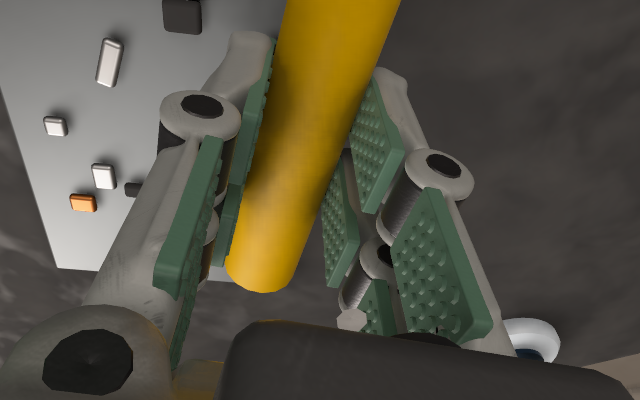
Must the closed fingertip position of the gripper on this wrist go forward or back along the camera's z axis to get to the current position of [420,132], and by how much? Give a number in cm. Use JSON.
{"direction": "back", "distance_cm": 2.2}

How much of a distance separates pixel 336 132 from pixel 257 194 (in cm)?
3.4

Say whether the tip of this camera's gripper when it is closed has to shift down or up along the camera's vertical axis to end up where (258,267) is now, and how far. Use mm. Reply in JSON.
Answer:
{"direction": "down", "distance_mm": 38}

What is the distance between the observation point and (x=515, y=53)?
0.188 m

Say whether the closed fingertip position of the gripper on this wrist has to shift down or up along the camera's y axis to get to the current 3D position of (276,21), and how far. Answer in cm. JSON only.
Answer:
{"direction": "up", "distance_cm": 5.3}

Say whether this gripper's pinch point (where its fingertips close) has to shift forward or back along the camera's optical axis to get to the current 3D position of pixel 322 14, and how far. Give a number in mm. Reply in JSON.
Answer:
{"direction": "back", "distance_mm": 28}

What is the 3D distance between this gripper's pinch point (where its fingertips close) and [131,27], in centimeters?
9.0

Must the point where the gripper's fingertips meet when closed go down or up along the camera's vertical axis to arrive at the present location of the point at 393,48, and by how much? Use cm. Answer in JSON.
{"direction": "up", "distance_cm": 4.8}

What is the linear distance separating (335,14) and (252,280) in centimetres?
9.9

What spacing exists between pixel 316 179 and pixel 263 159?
17mm

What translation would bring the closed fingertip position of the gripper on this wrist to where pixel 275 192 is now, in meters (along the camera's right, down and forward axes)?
(-0.008, 0.011, 0.005)

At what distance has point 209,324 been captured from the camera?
1.001 feet

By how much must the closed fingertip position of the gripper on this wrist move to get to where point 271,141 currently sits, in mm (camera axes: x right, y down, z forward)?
(-8, -3, -3)

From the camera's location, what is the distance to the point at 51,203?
0.225 meters

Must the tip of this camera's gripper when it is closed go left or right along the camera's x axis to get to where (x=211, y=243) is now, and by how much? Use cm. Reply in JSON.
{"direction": "left", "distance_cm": 2.0}

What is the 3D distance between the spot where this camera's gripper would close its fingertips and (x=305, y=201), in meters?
0.017

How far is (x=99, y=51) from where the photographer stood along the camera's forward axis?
17.6 centimetres

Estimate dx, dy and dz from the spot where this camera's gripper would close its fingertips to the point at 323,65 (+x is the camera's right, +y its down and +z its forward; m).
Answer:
(0.007, -0.020, -0.021)

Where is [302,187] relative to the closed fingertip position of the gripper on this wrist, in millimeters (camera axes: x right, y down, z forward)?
(1, 10, 4)

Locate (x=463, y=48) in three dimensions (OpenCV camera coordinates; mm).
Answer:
(59, -62, 187)
